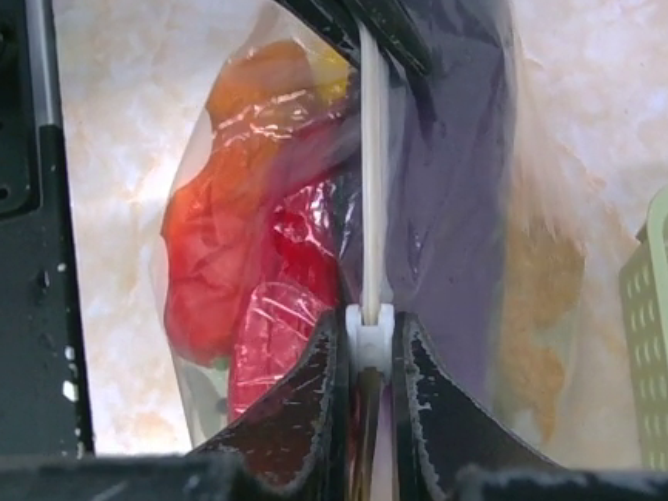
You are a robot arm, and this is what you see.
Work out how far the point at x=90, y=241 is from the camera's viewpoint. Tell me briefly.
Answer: Depth: 35.9 cm.
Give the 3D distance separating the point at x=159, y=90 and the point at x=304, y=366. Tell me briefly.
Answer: It comes to 30.0 cm.
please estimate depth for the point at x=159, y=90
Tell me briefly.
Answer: The point at x=159, y=90 sits about 37.5 cm away.
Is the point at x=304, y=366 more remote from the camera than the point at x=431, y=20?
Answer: no
